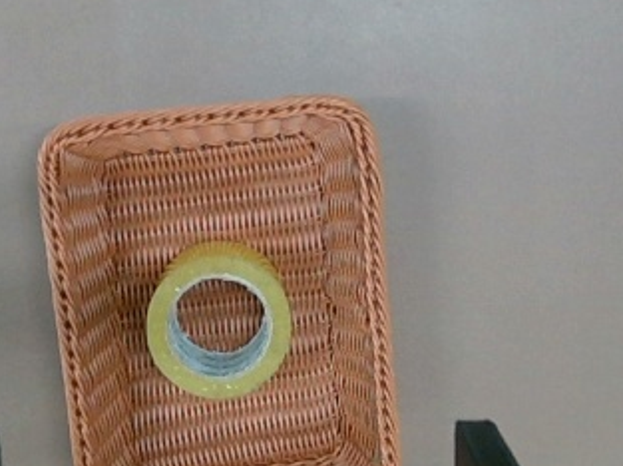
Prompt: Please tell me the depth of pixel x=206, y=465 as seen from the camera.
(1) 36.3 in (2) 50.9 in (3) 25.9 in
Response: 3

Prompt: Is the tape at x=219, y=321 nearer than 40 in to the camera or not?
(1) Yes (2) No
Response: 1

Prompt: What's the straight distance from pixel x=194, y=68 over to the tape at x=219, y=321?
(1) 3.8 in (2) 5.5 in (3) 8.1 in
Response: 3

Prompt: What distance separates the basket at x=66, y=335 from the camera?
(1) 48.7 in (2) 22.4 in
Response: 2

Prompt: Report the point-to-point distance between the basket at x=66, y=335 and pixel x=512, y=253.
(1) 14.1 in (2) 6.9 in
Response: 1

